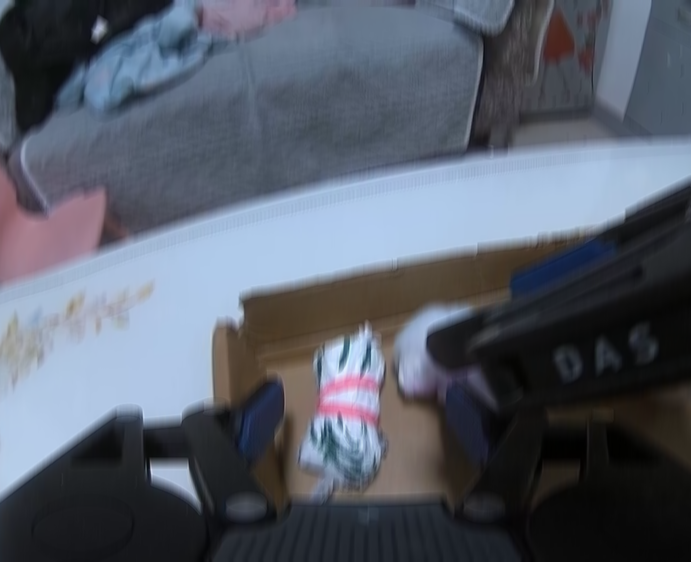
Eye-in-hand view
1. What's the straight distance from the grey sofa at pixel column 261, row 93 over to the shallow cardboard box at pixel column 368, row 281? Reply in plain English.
A straight line from the grey sofa at pixel column 261, row 93 to the shallow cardboard box at pixel column 368, row 281 would be 75.1cm long.
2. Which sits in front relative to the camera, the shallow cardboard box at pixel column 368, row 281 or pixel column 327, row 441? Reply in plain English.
Of the shallow cardboard box at pixel column 368, row 281 and pixel column 327, row 441, the one in front from the camera's view is pixel column 327, row 441.
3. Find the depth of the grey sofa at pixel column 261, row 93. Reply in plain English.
From the viewpoint of this photo, the grey sofa at pixel column 261, row 93 is 78.7cm away.
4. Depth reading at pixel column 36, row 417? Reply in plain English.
Pixel column 36, row 417 sits 20.1cm from the camera.
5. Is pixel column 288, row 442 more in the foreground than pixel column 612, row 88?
yes
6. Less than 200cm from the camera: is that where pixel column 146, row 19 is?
yes
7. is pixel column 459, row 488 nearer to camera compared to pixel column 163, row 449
no
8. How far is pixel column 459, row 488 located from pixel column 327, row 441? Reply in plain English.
The segment joining pixel column 459, row 488 and pixel column 327, row 441 has a length of 6.3cm.
